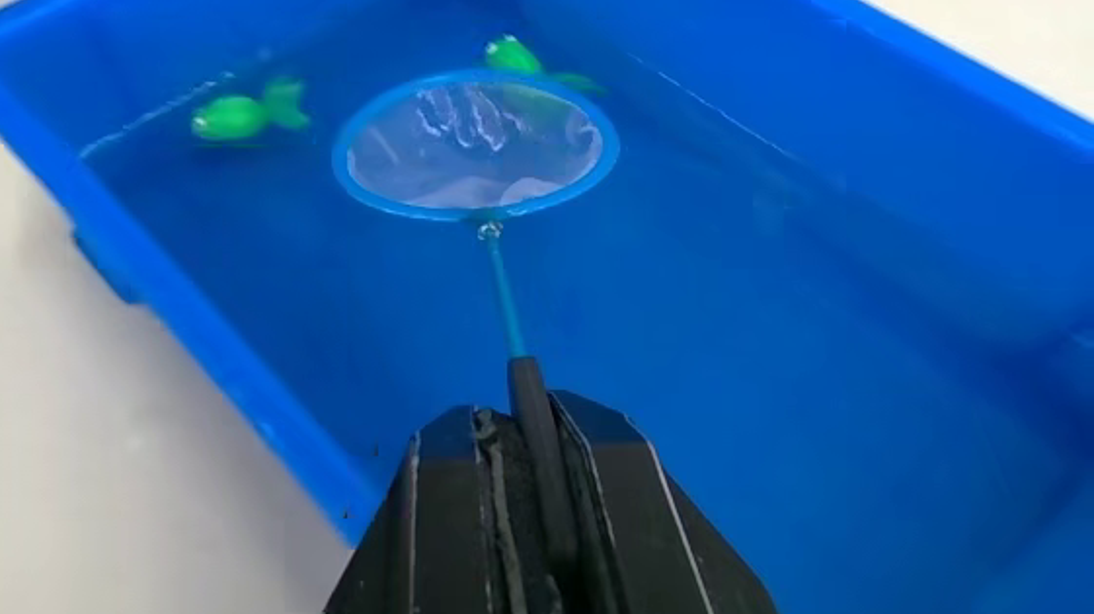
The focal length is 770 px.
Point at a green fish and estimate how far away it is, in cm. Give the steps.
Position in the image: (231, 117)
Opposite edges: (192, 121), (300, 102)
Apparent size = sqrt((300 - 192)^2 + (121 - 102)^2) = 110 px
Real size ≈ 3.6 cm
Distance = focal length * real size / apparent size = 770 * 3.6 / 110 = 25.2 cm
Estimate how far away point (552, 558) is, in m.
0.066
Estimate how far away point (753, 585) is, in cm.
6.2
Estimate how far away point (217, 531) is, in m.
0.215
